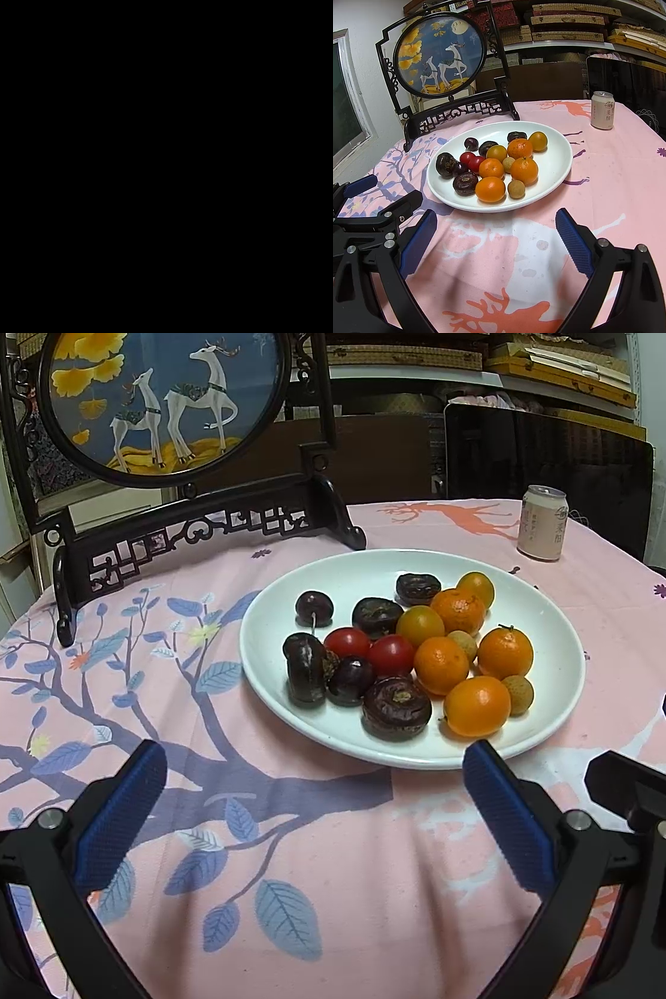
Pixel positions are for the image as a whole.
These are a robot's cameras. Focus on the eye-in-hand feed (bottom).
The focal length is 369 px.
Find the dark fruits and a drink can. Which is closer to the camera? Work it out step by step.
Dark fruits: at (396, 708), depth ≈ 20.2 cm
Drink can: at (542, 524), depth ≈ 37.9 cm
Depths: 20.2 < 37.9
Answer: dark fruits
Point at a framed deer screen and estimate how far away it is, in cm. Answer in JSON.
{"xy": [167, 371], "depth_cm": 31.4}
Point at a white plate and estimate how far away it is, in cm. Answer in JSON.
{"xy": [545, 676], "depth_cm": 22.9}
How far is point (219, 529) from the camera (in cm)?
45.2
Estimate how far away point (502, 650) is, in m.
0.219
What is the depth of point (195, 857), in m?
0.157
